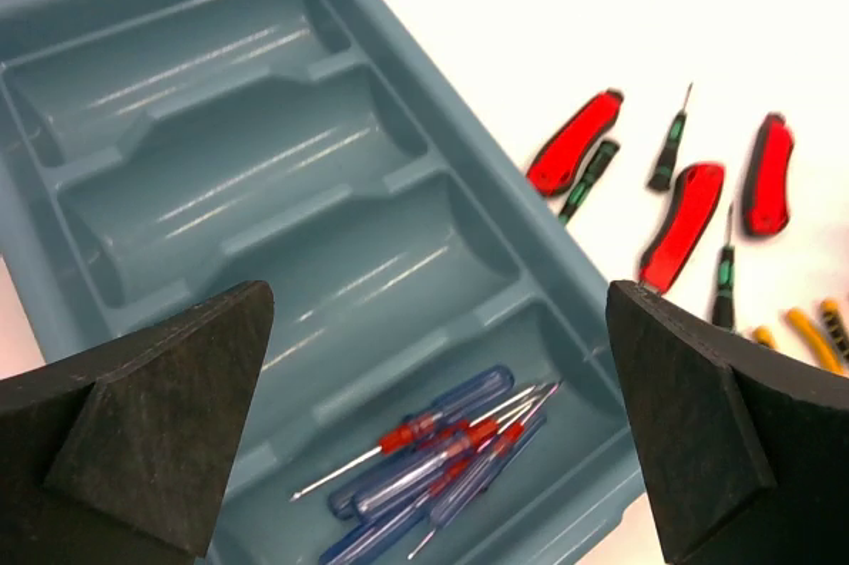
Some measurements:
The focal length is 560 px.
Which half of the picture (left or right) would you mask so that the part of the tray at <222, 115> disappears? Left
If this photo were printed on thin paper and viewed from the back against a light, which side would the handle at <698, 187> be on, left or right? Left
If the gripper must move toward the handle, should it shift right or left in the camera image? Right
